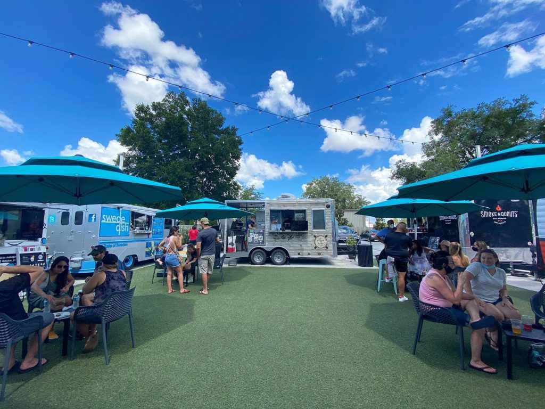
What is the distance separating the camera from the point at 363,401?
2.15 m

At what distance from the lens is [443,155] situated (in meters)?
16.0

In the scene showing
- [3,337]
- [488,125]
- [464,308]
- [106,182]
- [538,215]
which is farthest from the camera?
[488,125]

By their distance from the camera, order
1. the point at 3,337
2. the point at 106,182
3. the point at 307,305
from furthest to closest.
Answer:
the point at 307,305 > the point at 106,182 > the point at 3,337

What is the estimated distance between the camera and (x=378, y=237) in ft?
20.5

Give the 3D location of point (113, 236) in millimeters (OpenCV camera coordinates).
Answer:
(-5215, 1054, 8180)

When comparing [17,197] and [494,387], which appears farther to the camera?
[17,197]

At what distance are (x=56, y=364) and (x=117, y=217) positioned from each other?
6.46 meters

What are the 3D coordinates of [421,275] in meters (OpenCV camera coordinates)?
(3.25, 1.55, 5.47)

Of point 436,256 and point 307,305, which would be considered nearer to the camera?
point 436,256

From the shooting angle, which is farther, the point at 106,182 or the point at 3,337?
the point at 106,182

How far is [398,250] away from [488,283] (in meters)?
2.10

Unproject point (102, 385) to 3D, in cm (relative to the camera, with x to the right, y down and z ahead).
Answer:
(-163, 174, 240)

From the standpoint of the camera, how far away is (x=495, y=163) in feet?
9.37

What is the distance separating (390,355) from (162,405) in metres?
2.46

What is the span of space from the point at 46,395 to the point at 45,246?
5566 mm

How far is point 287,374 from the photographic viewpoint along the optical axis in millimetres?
2549

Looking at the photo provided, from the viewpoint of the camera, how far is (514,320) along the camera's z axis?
97.7 inches

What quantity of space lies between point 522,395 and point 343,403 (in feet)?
5.22

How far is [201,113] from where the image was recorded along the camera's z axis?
19672 millimetres

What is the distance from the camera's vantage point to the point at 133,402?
7.09 ft

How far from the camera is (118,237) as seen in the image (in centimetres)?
841

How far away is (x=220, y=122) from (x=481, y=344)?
816 inches
